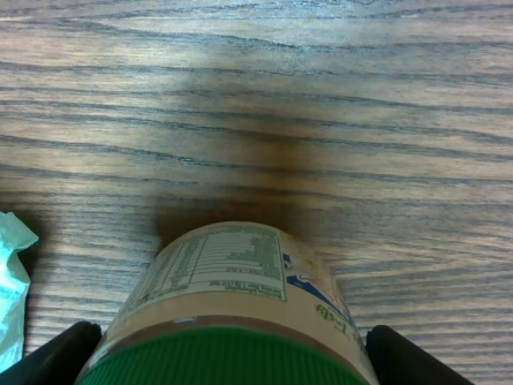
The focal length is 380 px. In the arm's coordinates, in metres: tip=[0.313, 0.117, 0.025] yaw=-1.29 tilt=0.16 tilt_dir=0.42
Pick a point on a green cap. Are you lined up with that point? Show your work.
Green cap: at (200, 370)
Where the gripper would land: (238, 283)
Offset right in the picture ≈ -0.005 m
Offset up in the picture ≈ 0.019 m, ignoring height (the point only appears below the landing spot because of the viewpoint)
Picture right, in the arm's axes = (cos(yaw), sin(yaw)) = (cos(-1.29), sin(-1.29)) = (0.277, -0.961)
Picture up, in the arm's axes = (-sin(yaw), cos(yaw)) = (0.961, 0.277)
Move = offset right · picture right + offset up · picture up = -0.005 · (0.277, -0.961) + 0.019 · (0.961, 0.277) = (0.017, 0.010) m
Target = tip + move = (0.313, 0.117) + (0.017, 0.010) = (0.330, 0.127) m
Distance to move = √(0.017² + 0.010²) = 0.01972 m
Lined up (within 0.02 m)? 0.01972 < 0.02, so yes
